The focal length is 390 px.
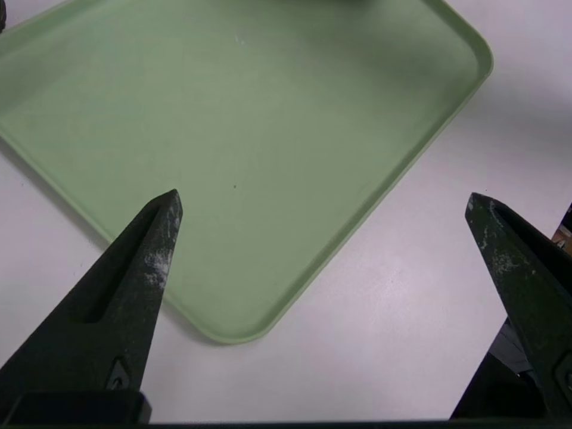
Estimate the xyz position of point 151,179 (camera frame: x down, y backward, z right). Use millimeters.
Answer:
(-25, -271, -94)

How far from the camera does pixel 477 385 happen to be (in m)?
0.360

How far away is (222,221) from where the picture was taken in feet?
0.896

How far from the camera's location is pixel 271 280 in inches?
10.55

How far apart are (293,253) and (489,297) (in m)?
0.166

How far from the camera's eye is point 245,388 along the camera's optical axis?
0.805 feet

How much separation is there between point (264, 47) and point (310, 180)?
0.404 ft

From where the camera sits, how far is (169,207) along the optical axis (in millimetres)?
112

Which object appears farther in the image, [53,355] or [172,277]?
[172,277]

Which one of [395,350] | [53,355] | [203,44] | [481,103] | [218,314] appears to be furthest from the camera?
[481,103]

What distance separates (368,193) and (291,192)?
2.51 inches

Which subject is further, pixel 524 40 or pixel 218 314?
pixel 524 40

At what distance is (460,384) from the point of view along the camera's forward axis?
278mm

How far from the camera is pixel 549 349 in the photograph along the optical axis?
3.27 inches

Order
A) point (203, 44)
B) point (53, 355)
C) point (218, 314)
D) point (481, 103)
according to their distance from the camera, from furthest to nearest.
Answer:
1. point (481, 103)
2. point (203, 44)
3. point (218, 314)
4. point (53, 355)

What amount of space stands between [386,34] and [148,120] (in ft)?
0.768

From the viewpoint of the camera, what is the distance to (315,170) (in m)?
0.302

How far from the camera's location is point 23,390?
6.2cm

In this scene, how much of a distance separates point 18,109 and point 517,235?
304 millimetres

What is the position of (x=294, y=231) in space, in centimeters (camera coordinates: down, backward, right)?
(1.3, -28.3, 0.6)

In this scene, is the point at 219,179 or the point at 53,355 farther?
the point at 219,179

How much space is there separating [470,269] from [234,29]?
27.9 centimetres

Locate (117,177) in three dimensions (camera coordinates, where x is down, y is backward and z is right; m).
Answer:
(-0.025, -0.266, -0.115)
